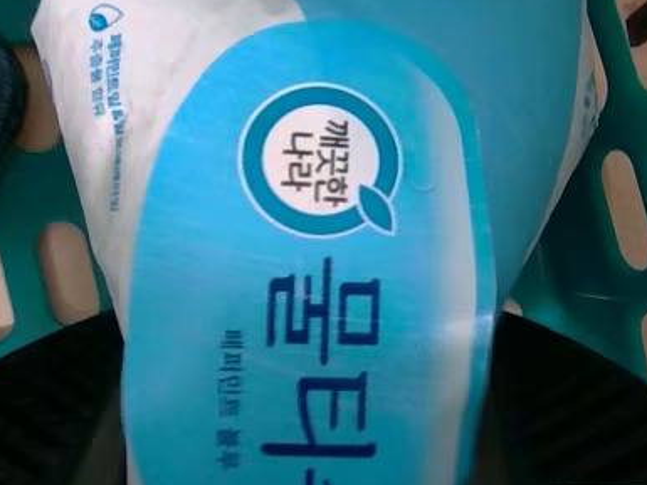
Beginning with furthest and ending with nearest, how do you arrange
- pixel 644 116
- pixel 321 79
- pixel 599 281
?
pixel 599 281
pixel 644 116
pixel 321 79

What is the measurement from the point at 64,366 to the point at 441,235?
0.060m

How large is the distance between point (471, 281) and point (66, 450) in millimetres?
56

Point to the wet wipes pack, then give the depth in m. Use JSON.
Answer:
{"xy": [313, 227], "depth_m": 0.083}

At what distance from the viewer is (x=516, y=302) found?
0.466ft

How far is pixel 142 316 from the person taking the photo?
0.280ft

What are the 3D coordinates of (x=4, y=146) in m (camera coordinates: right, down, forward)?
(-0.062, -0.019, 0.132)

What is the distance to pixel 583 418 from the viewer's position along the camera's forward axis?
8.6cm

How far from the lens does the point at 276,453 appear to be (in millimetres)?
85

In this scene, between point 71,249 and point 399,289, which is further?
point 71,249

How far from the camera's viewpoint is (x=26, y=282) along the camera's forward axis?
5.51 inches

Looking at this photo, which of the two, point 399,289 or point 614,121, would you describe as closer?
point 399,289

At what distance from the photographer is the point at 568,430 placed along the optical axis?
8.4 centimetres

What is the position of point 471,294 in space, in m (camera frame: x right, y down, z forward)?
(0.020, 0.007, 0.085)

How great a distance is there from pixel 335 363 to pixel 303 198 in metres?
0.021

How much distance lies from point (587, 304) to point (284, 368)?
3.06 inches

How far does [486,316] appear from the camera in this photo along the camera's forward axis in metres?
0.086

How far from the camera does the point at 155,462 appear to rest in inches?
3.36
